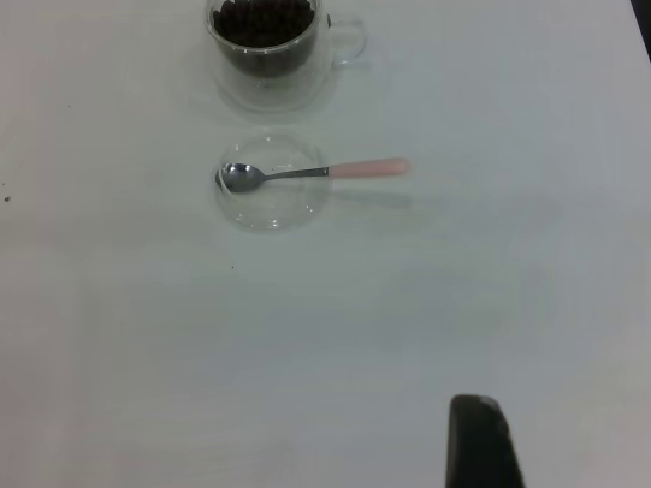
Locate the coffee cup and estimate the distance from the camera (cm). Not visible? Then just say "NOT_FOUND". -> <266, 53>, 52.8 cm
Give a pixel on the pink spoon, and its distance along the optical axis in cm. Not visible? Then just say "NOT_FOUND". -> <321, 171>, 53.2 cm
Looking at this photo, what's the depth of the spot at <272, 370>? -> 48.6 cm
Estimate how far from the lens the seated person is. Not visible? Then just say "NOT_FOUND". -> NOT_FOUND
